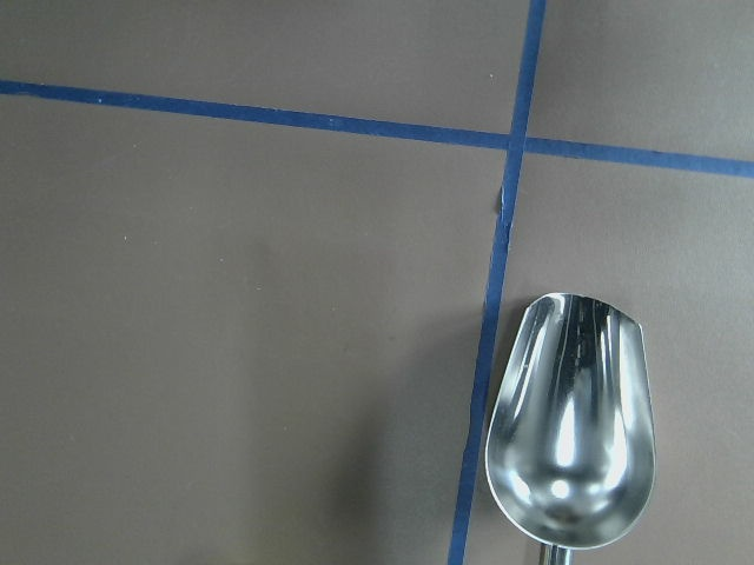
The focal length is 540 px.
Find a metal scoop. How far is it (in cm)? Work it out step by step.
Location: (569, 453)
Edges: (490, 429), (652, 429)
Size in the image = 652 - 490 = 162 px
Actual size ≈ 9.6 cm
Distance from the camera = focal length * actual size / size in the image = 540 * 9.6 / 162 = 32.0 cm
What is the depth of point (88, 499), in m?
0.390
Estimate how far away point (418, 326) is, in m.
0.362
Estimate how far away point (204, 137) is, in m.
0.372
